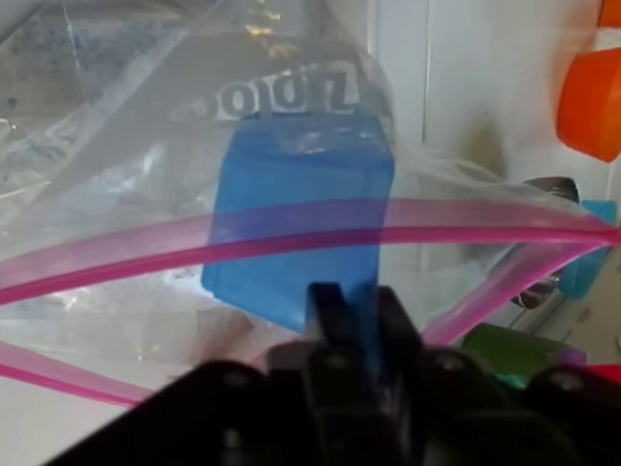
**Taking the blue plastic scoop seen at (285, 277) as the closer one, how much farther is the spot at pixel (430, 51)? Reply in plain English.**
The camera's distance to the spot at pixel (430, 51) is greater than its distance to the blue plastic scoop seen at (285, 277) by 36.5 centimeters.

**Which object, the spot at pixel (488, 419) or the spot at pixel (107, 1), has more distance to the camera? Reply in plain English.**
In this photo, of the spot at pixel (488, 419) and the spot at pixel (107, 1), the more distant one is the spot at pixel (107, 1).

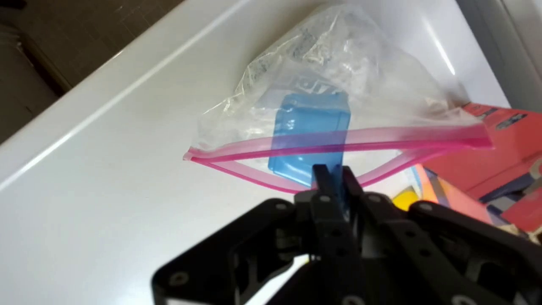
**Taking the blue scoop seen at (300, 163) as the closer one, how much farther is the spot at pixel (110, 251)? Reply in plain English.**
The camera's distance to the spot at pixel (110, 251) is greater than its distance to the blue scoop seen at (300, 163) by 22.7 centimeters.

**Which object, the spot at pixel (467, 195) or the spot at pixel (109, 191), has more distance to the camera? Reply in plain English.**
In this photo, of the spot at pixel (467, 195) and the spot at pixel (109, 191), the more distant one is the spot at pixel (109, 191).

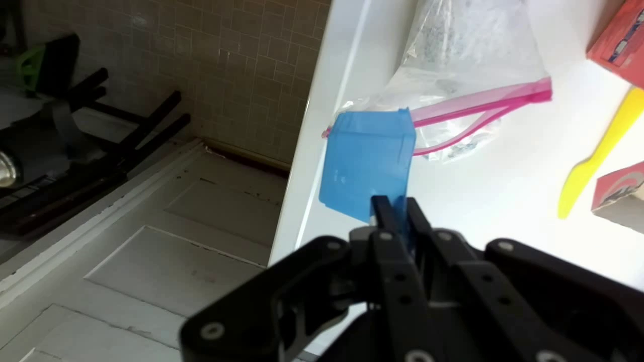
**Taking the translucent blue scoop seen at (368, 158) as the closer one, how much farther is the bag seen at (468, 50)? Reply in plain English.**
The camera's distance to the bag seen at (468, 50) is greater than its distance to the translucent blue scoop seen at (368, 158) by 19.9 centimeters.

**Which object, the spot at pixel (187, 273) or the yellow plastic utensil seen at (593, 155), has more distance to the camera? Reply in plain English.**
In this photo, of the spot at pixel (187, 273) and the yellow plastic utensil seen at (593, 155), the more distant one is the spot at pixel (187, 273).

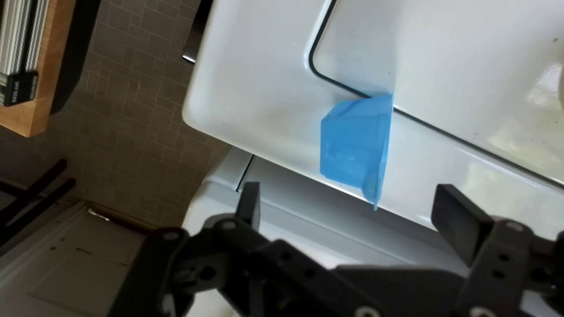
**Which object, the scoop seen at (355, 143) or the spot at pixel (103, 263), has more distance to the camera? Reply in plain English.**
In this photo, of the scoop seen at (355, 143) and the spot at pixel (103, 263), the more distant one is the spot at pixel (103, 263).

